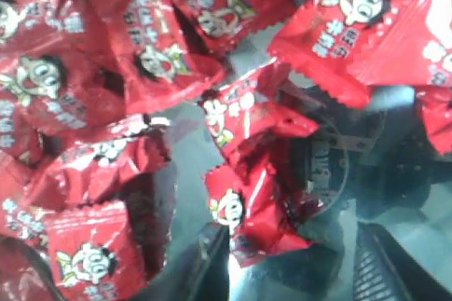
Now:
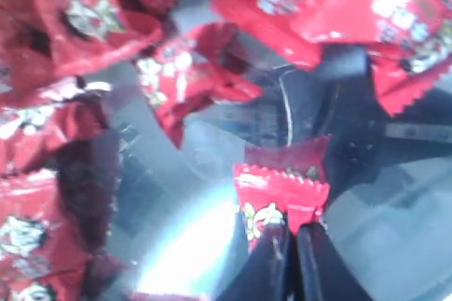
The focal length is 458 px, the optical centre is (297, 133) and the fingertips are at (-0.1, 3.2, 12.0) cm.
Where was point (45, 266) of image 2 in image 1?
[111, 292]
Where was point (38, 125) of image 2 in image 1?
[111, 157]
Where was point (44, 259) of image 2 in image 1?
[111, 286]
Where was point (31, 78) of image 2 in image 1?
[103, 115]
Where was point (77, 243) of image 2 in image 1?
[140, 271]
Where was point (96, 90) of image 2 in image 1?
[158, 126]
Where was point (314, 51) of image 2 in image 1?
[365, 92]
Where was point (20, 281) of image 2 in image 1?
out of view
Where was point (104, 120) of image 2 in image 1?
[166, 153]
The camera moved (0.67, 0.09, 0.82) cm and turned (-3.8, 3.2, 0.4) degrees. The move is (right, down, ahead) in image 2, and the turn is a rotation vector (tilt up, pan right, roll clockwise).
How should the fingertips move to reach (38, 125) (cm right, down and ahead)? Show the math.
In image 1: (111, 157)
Lens distortion: small
Without the rotation = (111, 157) rotated by (3.8, -3.2, -0.4) degrees = (81, 128)
Parallax in x = 81 - 38 = 43 px
Pixels from centre = 81 - 297 = -216 px
Depth = (focal length · move right - pixels from centre · move ahead) / parallax = (458 · 0.67 - (-216) · 0.82) / 43 = (306.86 - (-177.12)) / 43 = 483.98 / 43 = 11.3 cm
Right of the camera = (x - centre x) · depth / focal length = (38 - 297) · 11.3 / 458 = -6.4 cm
Down from the camera = (y - centre y) · depth / focal length = (125 - 133) · 11.3 / 458 = -0.2 cm
Offset = (right, down, depth) - fingertips = (-6.4, -0.2, 11.3) - (-0.1, 3.2, 12.0) = (-6.3, -3.4, -0.7) cm
Between the fingers? no
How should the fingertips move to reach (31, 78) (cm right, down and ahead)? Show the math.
In image 1: (103, 115)
Lens distortion: small
Without the rotation = (103, 115) rotated by (3.8, -3.2, -0.4) degrees = (71, 85)
Parallax in x = 71 - 31 = 40 px
Pixels from centre = 71 - 297 = -226 px
Depth = (focal length · move right - pixels from centre · move ahead) / parallax = (458 · 0.67 - (-226) · 0.82) / 40 = (306.86 - (-185.32)) / 40 = 492.18 / 40 = 12.3 cm
Right of the camera = (x - centre x) · depth / focal length = (31 - 297) · 12.3 / 458 = -7.1 cm
Down from the camera = (y - centre y) · depth / focal length = (78 - 133) · 12.3 / 458 = -1.5 cm
Offset = (right, down, depth) - fingertips = (-7.1, -1.5, 12.3) - (-0.1, 3.2, 12.0) = (-7.0, -4.7, 0.3) cm
Between the fingers? no
